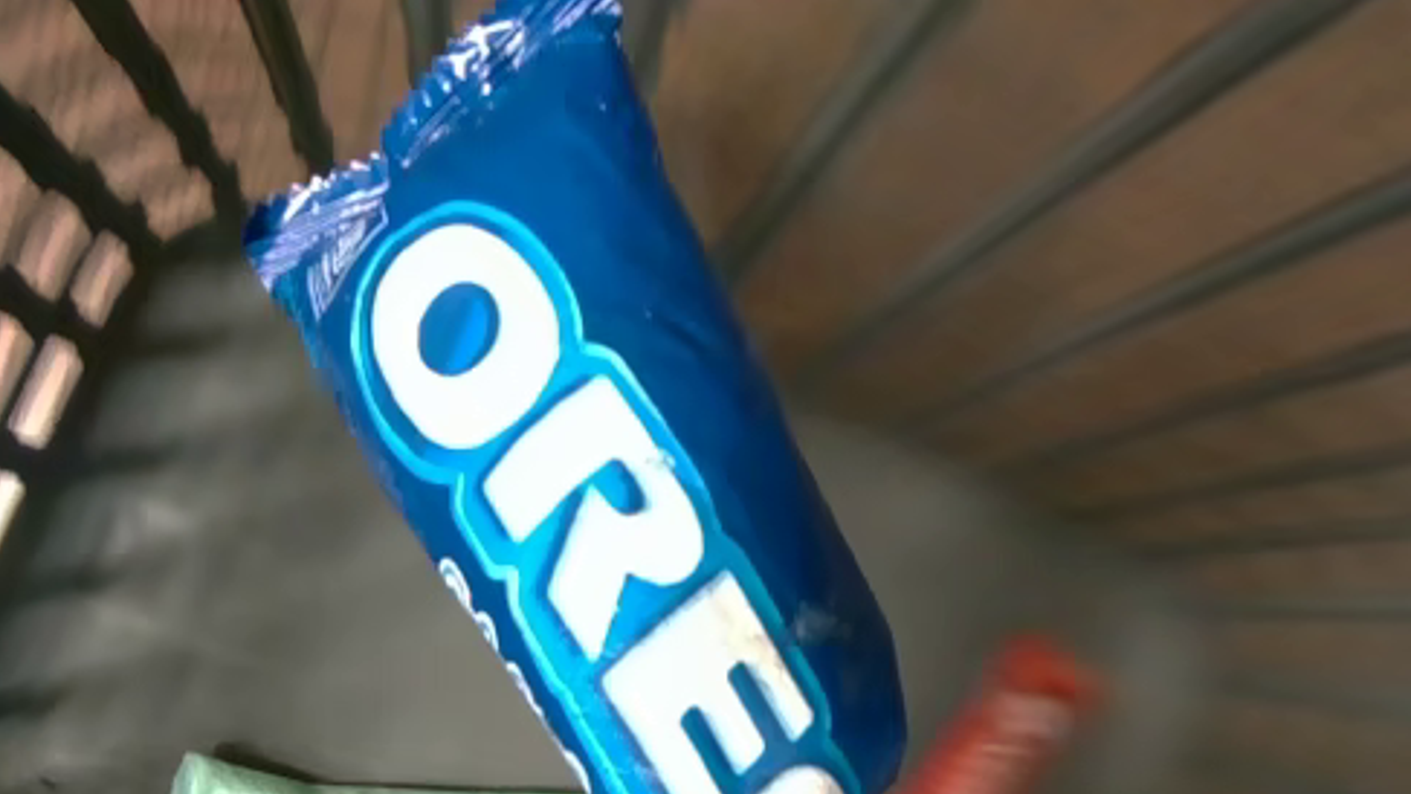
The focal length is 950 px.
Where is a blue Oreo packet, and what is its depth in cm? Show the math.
Location: (482, 268)
Opposite edges: (468, 604), (782, 417)
Size in pixels = √((782 − 468)² + (604 − 417)²) = 365 px
True size ≈ 2.8 cm
Distance from the camera = focal length × true size ÷ size in pixels = 950 × 2.8 ÷ 365 = 7.3 cm
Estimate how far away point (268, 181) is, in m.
0.247
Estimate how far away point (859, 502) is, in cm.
30.9
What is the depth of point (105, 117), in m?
0.199
